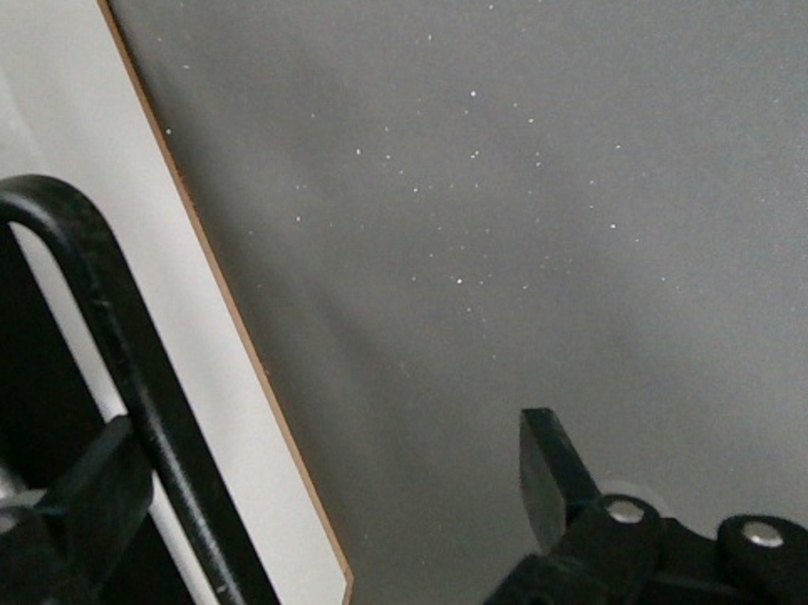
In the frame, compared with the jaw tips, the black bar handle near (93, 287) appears higher.
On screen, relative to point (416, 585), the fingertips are higher.
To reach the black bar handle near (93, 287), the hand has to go left.
